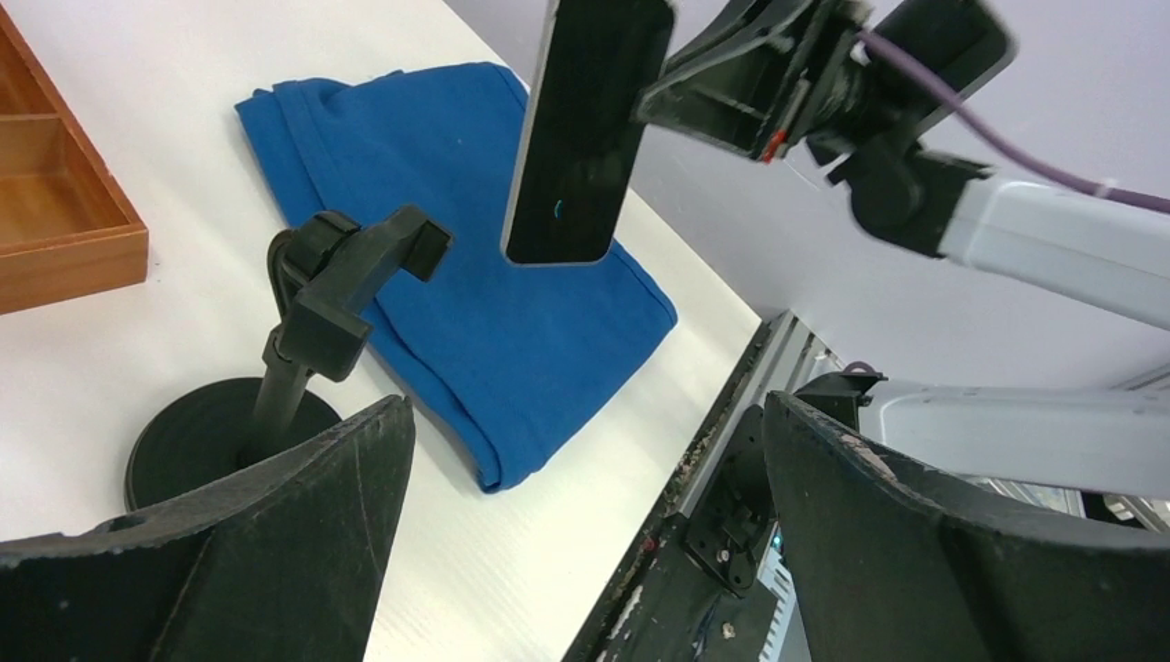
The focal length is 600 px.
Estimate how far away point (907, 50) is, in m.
0.330
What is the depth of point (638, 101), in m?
0.302
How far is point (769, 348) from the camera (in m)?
0.699
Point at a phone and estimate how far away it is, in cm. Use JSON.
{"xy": [607, 35], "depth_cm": 27.7}
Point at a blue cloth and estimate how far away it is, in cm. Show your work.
Pixel: (513, 344)
Edges: (357, 85), (589, 420)
Size in pixels = sqrt((589 - 357)^2 + (420 - 85)^2) = 407 px
Real size: about 32.9 cm
Distance = focal length * real size / size in pixels = 600 * 32.9 / 407 = 48.5 cm
